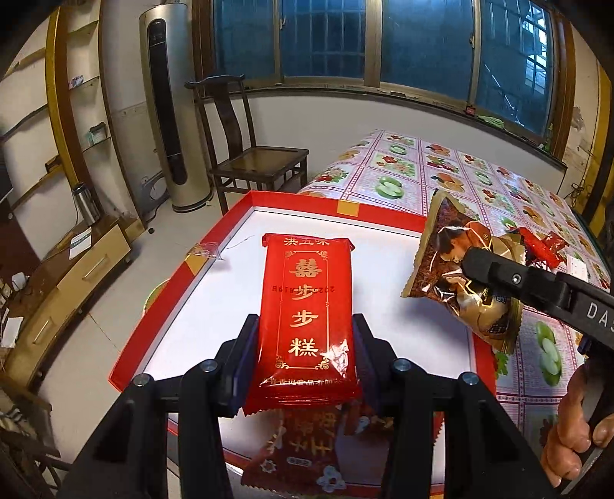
The white floor @ (x=131, y=291) is how far from the dark wooden chair @ (x=253, y=154)? Answer in cm. Roughly is fine. Return JSON.
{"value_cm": 114}
Depth estimate for the red flowered packet @ (x=303, y=457), please. Answer in cm. Roughly is fine. Return JSON.
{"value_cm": 9}
how much farther is the white floor @ (x=131, y=291) compared to the spot at pixel (x=366, y=209)
Answer in cm. Roughly is fine. Return JSON.
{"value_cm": 89}
Is distance camera to the spot at pixel (x=297, y=363) smaller than 3.9cm? Return JSON.
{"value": false}
Find the depth of the dark wooden chair @ (x=253, y=154). Answer in cm. Roughly is fine. Return JSON.
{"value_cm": 131}
Guess how far the spot at pixel (x=448, y=84) is from the lens. Answer in cm. Roughly is fine. Return JSON.
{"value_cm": 93}
From where the camera is, is the spot at pixel (x=310, y=96) the more distant one compared to the spot at pixel (x=228, y=364)? Return JSON.
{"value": true}
What's the distance from my viewpoint to the spot at pixel (x=265, y=73)? Answer in cm. Roughly is fine. Return JSON.
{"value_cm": 132}
